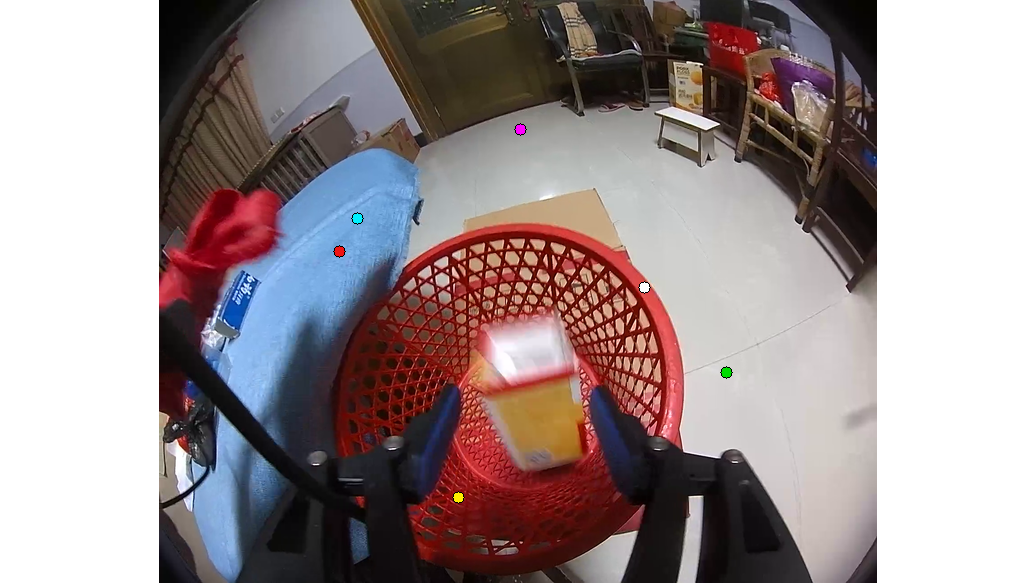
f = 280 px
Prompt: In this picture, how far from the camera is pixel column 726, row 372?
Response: 22.5 inches

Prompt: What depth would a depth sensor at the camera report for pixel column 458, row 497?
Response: 7.3 inches

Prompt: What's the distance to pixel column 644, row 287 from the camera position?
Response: 6.1 inches

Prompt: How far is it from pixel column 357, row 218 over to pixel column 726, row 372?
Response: 32.3 inches

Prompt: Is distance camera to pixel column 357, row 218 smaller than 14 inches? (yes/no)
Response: yes

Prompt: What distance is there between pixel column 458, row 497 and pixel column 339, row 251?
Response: 8.9 inches

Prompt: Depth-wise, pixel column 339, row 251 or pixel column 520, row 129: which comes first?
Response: pixel column 339, row 251

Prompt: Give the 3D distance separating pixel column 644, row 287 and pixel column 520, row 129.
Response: 79.9 inches

